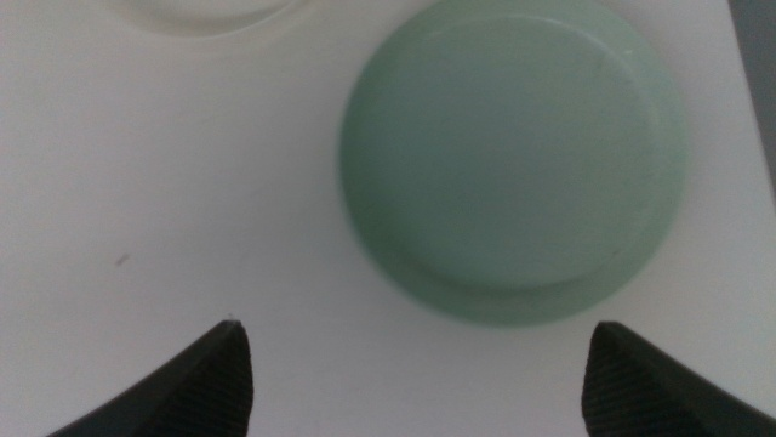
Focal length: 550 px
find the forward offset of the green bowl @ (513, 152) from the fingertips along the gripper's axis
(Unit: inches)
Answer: Approximately 7.7 in.
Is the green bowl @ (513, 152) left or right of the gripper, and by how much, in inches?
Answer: 2.5 in to the right.
